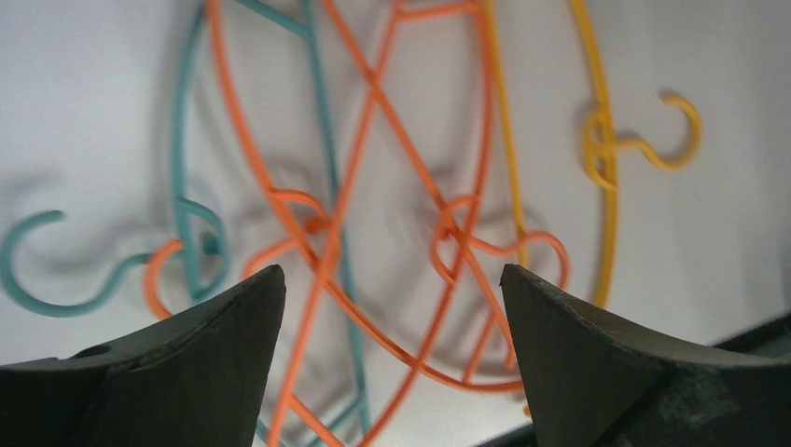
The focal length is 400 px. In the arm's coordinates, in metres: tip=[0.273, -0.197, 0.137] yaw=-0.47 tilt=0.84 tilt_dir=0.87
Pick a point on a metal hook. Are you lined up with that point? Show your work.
Metal hook: at (50, 309)
Going straight down, the gripper lands at: (349, 239)
Offset right in the image ≈ -0.168 m
Offset up in the image ≈ -0.031 m
Image right, in the arm's axes = (cos(yaw), sin(yaw)) = (cos(-0.47), sin(-0.47)) = (0.892, -0.453)
Image up, in the arm's axes = (-sin(yaw), cos(yaw)) = (0.453, 0.892)
Move = offset right × image right + offset up × image up = -0.168 × (0.892, -0.453) + (-0.031) × (0.453, 0.892) = (-0.164, 0.048) m
New position = tip + move = (0.273, -0.197) + (-0.164, 0.048) = (0.109, -0.149) m
Length of the move = √((-0.164)² + 0.048²) = 0.171 m
Lined up (within 0.02 m)? 0.171 ≥ 0.02, so no
